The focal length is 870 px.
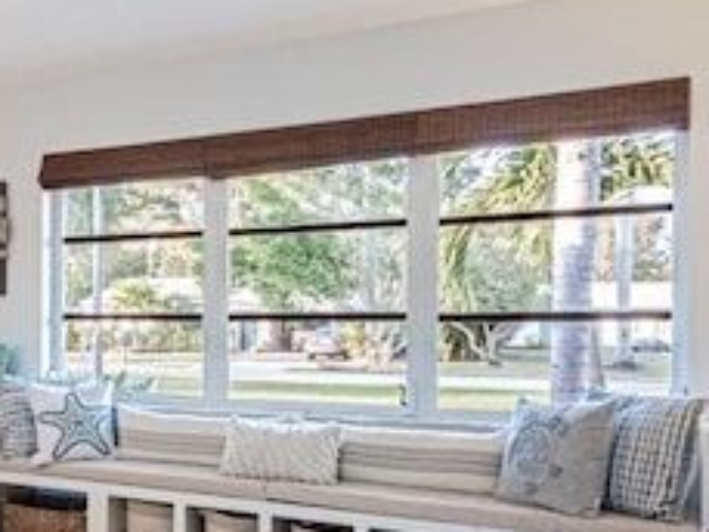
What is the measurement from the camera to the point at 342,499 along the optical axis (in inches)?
140

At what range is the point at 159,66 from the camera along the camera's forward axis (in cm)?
453

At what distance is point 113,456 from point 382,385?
1339 mm

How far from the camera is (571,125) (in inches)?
156

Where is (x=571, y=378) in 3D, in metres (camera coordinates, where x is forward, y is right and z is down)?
(3.93, 0.83, 0.49)

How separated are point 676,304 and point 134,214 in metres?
2.52

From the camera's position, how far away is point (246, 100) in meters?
4.40

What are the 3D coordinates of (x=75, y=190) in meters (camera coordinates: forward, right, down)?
(4.67, -1.53, -0.42)

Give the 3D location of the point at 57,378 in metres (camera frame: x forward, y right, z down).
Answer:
(4.52, -1.61, 0.61)

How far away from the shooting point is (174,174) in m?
4.43

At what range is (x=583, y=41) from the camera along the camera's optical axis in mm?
3990

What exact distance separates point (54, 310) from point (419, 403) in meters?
2.05

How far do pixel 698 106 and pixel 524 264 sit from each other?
2.69 feet

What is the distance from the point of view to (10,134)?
4.74 meters

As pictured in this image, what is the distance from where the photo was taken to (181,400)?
4.42 meters

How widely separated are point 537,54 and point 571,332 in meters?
1.15

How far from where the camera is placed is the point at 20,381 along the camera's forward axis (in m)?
4.32

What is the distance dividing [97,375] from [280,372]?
1.07m
